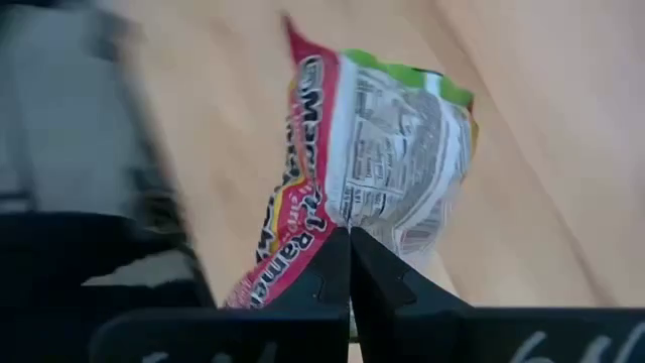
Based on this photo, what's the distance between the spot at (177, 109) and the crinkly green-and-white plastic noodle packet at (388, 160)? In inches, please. 12.2 in
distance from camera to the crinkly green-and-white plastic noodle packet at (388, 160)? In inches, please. 4.6 in
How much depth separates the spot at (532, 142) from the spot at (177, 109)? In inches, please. 4.7 in
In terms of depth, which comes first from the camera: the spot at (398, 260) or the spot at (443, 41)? The spot at (398, 260)
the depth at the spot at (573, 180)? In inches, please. 9.0 in
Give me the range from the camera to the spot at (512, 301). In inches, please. 9.7 in
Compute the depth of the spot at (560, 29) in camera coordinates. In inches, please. 8.9 in
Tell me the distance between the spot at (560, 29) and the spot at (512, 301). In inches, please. 7.9 in
